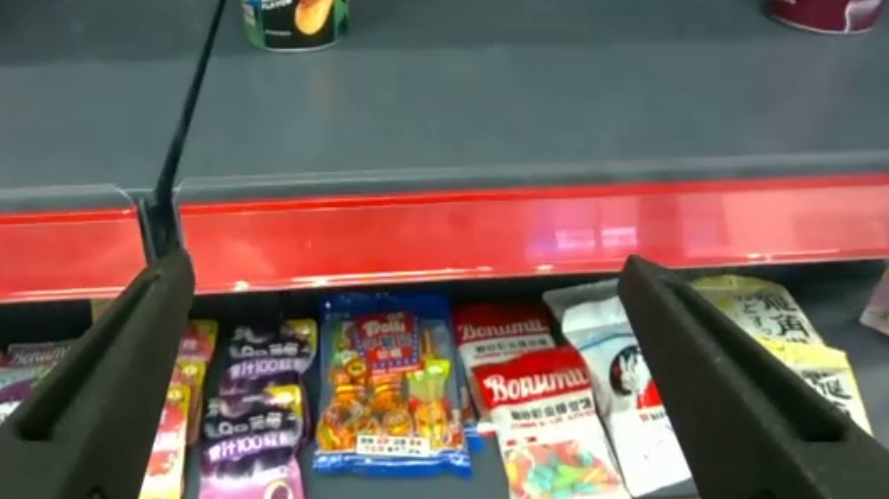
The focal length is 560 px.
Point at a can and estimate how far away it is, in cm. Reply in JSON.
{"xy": [292, 12], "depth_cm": 32.5}
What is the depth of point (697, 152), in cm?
25.7
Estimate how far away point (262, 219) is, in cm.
24.3
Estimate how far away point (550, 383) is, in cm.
59.7
